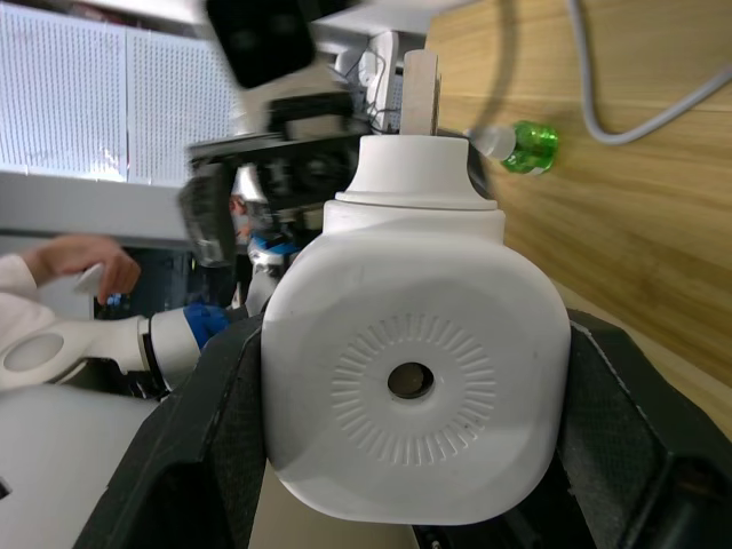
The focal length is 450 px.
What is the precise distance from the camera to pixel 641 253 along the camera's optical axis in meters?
0.295

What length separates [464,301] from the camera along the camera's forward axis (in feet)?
0.252

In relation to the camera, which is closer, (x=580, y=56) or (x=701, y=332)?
(x=701, y=332)

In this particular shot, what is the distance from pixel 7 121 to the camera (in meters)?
1.049

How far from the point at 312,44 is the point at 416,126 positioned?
0.114 meters

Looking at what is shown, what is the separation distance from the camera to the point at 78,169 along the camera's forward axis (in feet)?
3.720

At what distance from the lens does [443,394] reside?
0.083 m

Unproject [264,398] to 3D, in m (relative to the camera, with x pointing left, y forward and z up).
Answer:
(0.019, 0.084, -0.023)

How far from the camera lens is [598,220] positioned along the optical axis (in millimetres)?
331

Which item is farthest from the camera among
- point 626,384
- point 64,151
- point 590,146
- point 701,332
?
point 64,151

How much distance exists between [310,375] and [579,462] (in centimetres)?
5.0

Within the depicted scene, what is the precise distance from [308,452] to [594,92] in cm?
36.1

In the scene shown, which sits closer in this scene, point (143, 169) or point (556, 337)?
point (556, 337)

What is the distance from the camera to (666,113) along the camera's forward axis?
278 millimetres

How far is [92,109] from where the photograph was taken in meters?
1.091

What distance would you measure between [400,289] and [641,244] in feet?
0.926

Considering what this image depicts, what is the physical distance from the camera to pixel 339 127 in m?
0.184

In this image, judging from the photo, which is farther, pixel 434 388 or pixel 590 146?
pixel 590 146

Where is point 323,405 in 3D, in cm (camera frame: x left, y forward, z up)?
(0.8, 8.2, -2.4)

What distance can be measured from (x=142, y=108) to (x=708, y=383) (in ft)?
4.139

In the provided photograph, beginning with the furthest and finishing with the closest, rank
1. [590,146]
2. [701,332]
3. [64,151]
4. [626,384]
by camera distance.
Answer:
[64,151] → [590,146] → [701,332] → [626,384]

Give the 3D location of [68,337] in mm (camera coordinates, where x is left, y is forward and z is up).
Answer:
(239, 351, -50)

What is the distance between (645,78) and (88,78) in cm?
120.7
